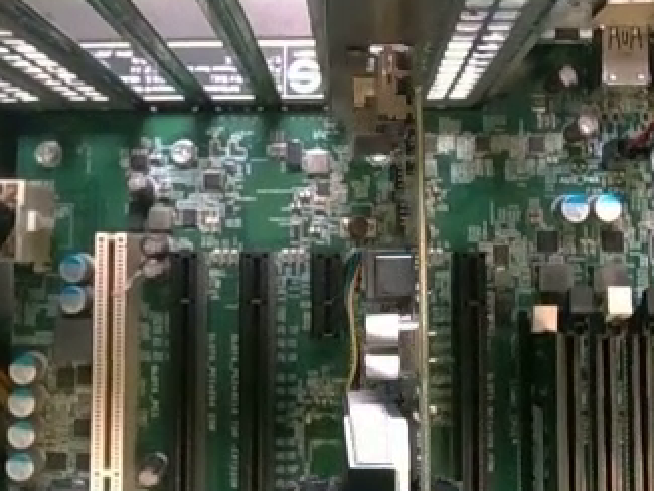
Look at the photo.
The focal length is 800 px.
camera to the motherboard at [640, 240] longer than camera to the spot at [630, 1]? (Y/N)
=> Y.
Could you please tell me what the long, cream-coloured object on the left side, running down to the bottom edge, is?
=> An expansion slot
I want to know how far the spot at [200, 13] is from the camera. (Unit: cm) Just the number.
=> 15.8
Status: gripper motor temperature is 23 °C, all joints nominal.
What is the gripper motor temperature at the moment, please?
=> 23 °C
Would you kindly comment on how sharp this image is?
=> The image is somewhat soft and blurry, so the small printed text is hard to read.
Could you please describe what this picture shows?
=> It shows the inside of a computer, with a green motherboard, expansion slots, capacitors and an upright card installed near the middle.
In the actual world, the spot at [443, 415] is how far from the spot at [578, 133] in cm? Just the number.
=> 9.0
